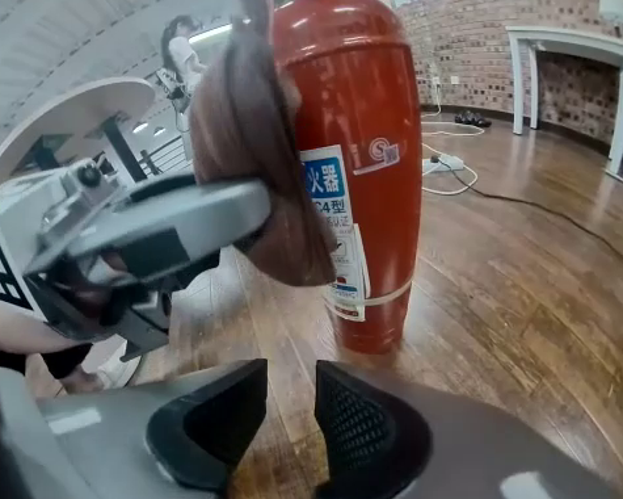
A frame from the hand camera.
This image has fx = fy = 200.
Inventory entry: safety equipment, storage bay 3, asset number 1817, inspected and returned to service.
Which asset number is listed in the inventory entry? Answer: The listed asset number is 1817.
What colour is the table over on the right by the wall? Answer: The table on the right is white.
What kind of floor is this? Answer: Brown wood-look flooring.
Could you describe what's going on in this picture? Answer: A brown cloth is being held by a gripper on the left, in front of a large red fire extinguisher standing on the floor. Black gripper fingers show at the bottom edge. Behind are a round table, a person, a white table and some cables near a brick-patterned wall.
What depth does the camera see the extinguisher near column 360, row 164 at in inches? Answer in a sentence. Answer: The camera is 4.5 inches from the extinguisher near column 360, row 164.
